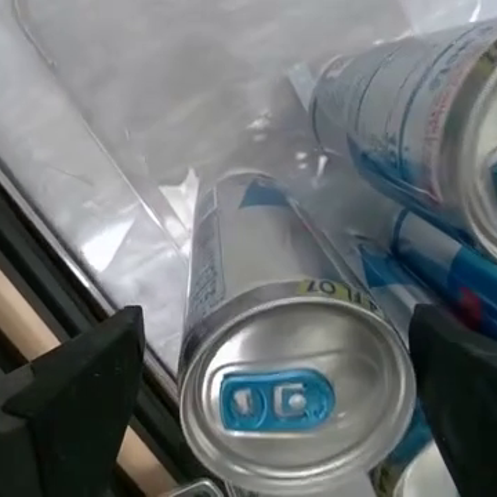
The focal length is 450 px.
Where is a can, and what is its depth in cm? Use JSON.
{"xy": [294, 359], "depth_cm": 9.7}
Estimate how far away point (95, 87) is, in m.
0.20
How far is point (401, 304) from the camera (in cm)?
16.5
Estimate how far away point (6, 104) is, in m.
0.21
